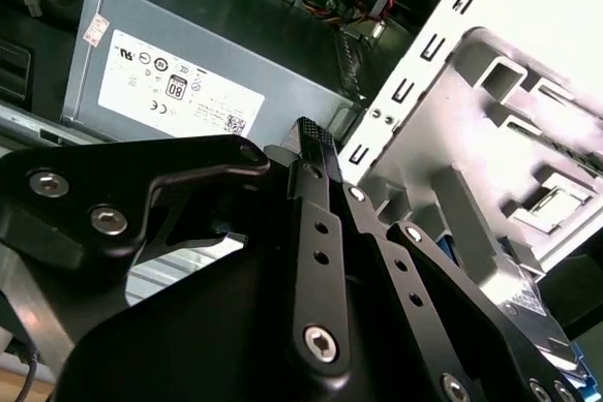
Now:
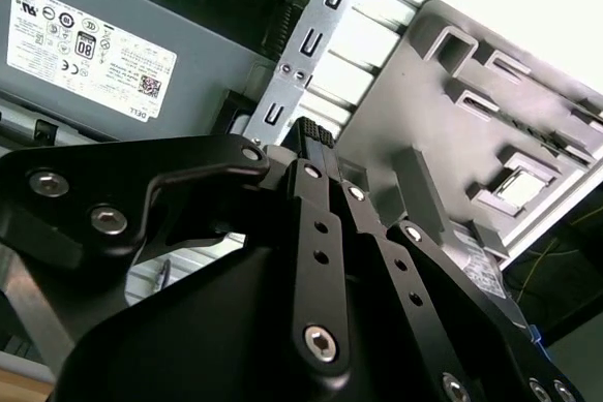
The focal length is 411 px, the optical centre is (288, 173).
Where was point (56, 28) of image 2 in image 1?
[150, 71]
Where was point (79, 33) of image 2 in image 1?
[171, 76]
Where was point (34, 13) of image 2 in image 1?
[131, 58]
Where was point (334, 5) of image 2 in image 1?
[428, 58]
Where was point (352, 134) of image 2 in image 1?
[393, 155]
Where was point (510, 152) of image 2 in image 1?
[548, 172]
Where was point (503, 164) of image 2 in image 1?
[540, 184]
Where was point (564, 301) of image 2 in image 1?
[572, 305]
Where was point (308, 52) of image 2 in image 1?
[399, 99]
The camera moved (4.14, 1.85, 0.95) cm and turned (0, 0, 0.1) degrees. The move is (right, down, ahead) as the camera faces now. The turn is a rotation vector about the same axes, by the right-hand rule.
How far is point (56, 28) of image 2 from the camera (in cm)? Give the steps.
Same point in image 1: (150, 71)
Lens distortion: small
With the camera's turn undone = (150, 71) rotated by (0, 0, -0.1) degrees = (150, 71)
Disparity in x = 150 − 56 = 94 px
Pixels from centre = 150 − 288 = -138 px
Depth = (focal length × move right − pixels from centre × move ahead) / disparity = (411 × 4.14 − (-138) × 0.95) / 94 = (1701.54 − (-131.1)) / 94 = 1832.64 / 94 = 19.5 cm
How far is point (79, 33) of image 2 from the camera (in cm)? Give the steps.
Same point in image 1: (171, 76)
Lens distortion: small
With the camera's turn undone = (171, 76) rotated by (0, 0, -0.1) degrees = (171, 76)
Disparity in x = 171 − 79 = 92 px
Pixels from centre = 171 − 288 = -117 px
Depth = (focal length × move right − pixels from centre × move ahead) / disparity = (411 × 4.14 − (-117) × 0.95) / 92 = (1701.54 − (-111.15)) / 92 = 1812.69 / 92 = 19.7 cm
